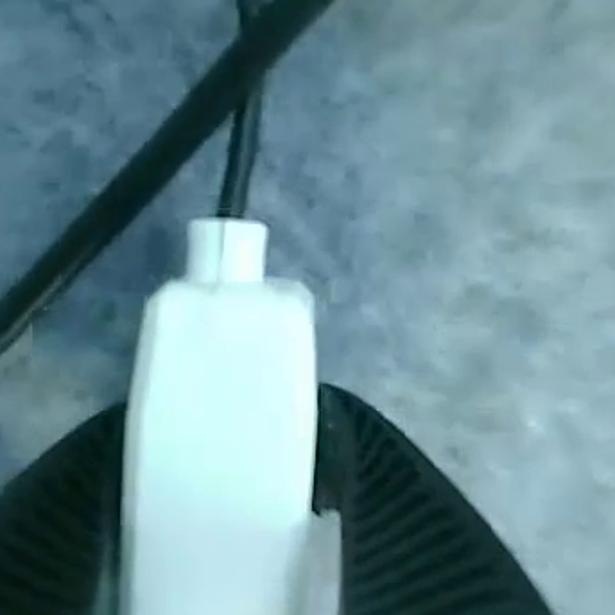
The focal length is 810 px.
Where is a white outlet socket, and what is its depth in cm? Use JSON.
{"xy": [219, 348], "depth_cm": 10.5}
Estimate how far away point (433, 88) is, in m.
0.12
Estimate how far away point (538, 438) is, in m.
0.14
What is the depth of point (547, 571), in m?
0.15
